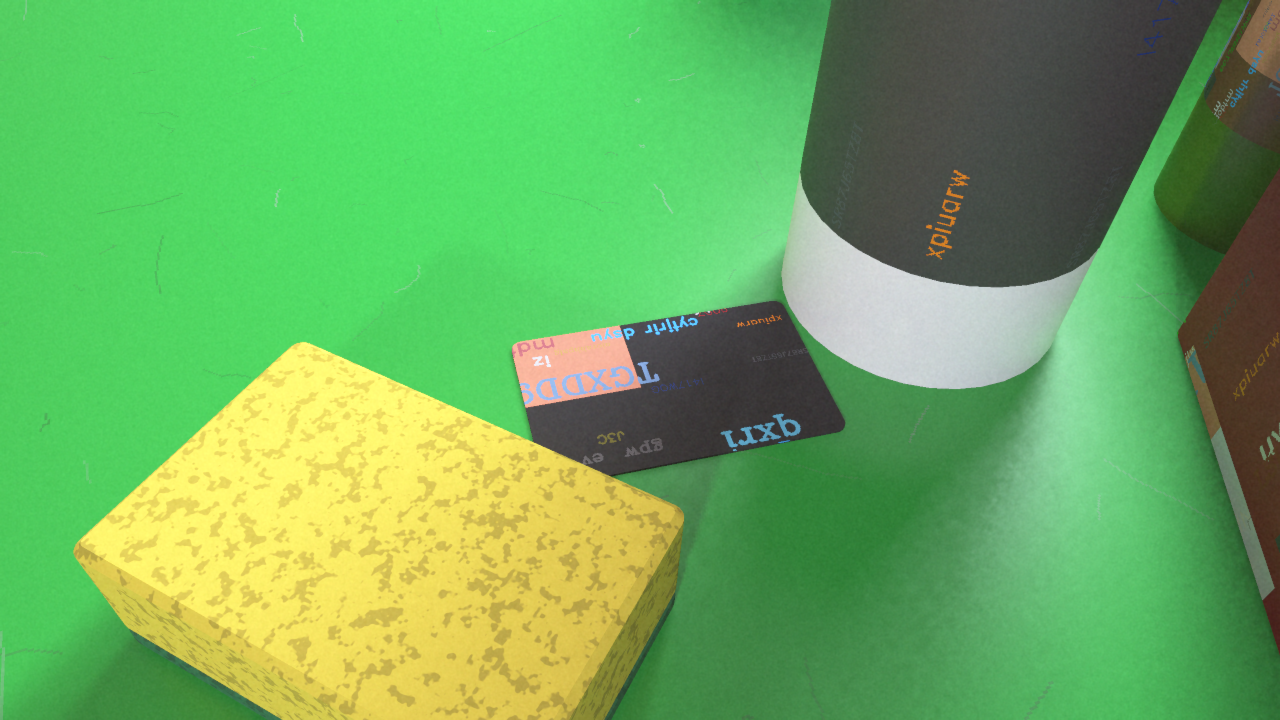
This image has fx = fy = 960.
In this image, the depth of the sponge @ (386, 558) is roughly 190 mm.
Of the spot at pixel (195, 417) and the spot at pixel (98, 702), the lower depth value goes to the spot at pixel (98, 702).
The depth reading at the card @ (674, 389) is 274 mm.
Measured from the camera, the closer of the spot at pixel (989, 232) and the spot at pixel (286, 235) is the spot at pixel (989, 232).
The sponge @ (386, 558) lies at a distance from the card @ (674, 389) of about 108 mm.
